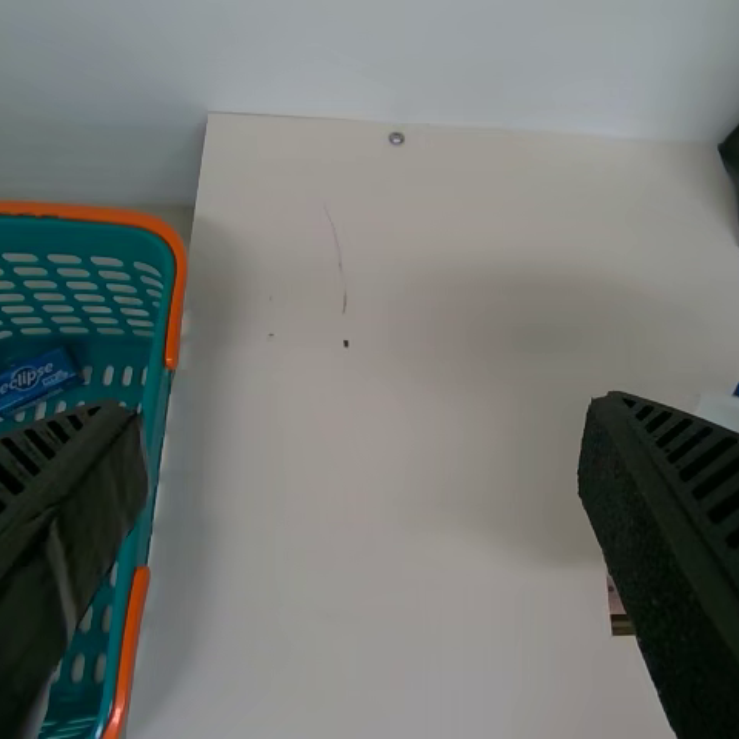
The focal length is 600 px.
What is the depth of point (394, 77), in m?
0.524
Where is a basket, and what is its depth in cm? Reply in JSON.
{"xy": [16, 280], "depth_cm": 49.6}
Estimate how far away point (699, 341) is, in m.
0.513
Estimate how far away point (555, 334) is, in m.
0.497
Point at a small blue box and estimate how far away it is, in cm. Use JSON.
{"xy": [43, 376], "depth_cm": 55.5}
